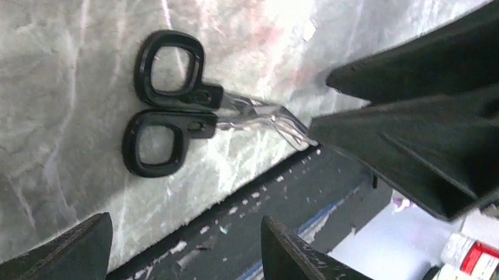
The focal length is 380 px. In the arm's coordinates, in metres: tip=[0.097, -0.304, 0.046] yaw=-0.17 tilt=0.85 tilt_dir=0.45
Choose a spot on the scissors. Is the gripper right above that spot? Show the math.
Scissors: pixel (180, 112)
Where the gripper would land: (136, 193)
Error right in the picture: about 0.021 m
Error up in the picture: about 0.035 m
Picture right, in the arm's axes = (cos(yaw), sin(yaw)) = (cos(-0.17), sin(-0.17)) = (0.986, -0.169)
Picture up, in the arm's axes = (-sin(yaw), cos(yaw)) = (0.169, 0.986)
Move = error right * picture right + error up * picture up = 0.021 * (0.986, -0.169) + 0.035 * (0.169, 0.986) = (0.027, 0.031) m
Target = tip + move = (0.097, -0.304) + (0.027, 0.031) = (0.124, -0.273) m
Length of the move = sqrt(0.027^2 + 0.031^2) = 0.041 m
Lined up (within 0.02 m)? 0.041 >= 0.02, so no
